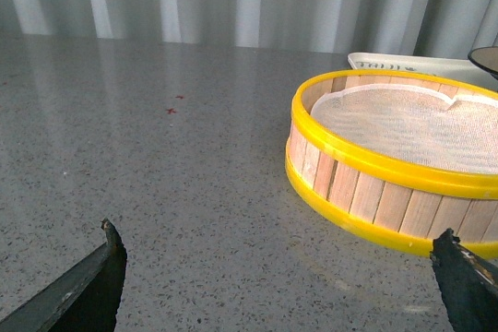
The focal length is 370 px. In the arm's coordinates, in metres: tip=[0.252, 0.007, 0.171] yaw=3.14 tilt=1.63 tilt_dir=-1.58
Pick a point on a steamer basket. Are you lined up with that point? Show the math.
Steamer basket: at (396, 203)
Going straight down, the gripper lands: below the picture
Offset right in the picture ≈ 0.095 m
Offset up in the picture ≈ 0.127 m
Picture right, in the arm's axes = (cos(yaw), sin(yaw)) = (cos(3.14), sin(3.14)) = (-1.000, 0.002)
Picture up, in the arm's axes = (-sin(yaw), cos(yaw)) = (-0.002, -1.000)
Move = offset right · picture right + offset up · picture up = 0.095 · (-1.000, 0.002) + 0.127 · (-0.002, -1.000) = (-0.095, -0.127) m
New position = tip + move = (0.252, 0.007) + (-0.095, -0.127) = (0.157, -0.120) m
Length of the move = √((-0.095)² + (-0.127)²) = 0.159 m
Lined up (within 0.02 m)? 0.159 ≥ 0.02, so no
